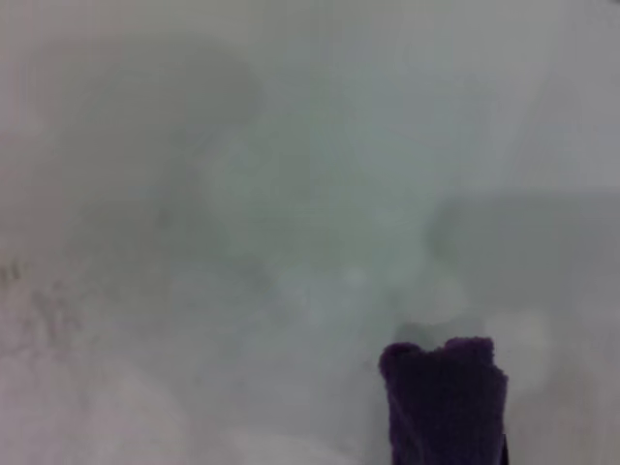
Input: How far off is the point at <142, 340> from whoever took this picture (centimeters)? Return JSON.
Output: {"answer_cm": 23.0}
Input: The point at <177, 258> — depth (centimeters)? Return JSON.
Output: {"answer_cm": 23.6}
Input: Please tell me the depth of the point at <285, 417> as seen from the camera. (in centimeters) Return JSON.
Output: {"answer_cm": 22.4}
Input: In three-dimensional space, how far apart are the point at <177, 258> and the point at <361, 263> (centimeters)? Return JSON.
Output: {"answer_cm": 7.4}
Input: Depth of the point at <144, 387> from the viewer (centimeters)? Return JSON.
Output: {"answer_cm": 22.6}
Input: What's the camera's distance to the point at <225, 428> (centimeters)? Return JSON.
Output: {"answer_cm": 22.3}
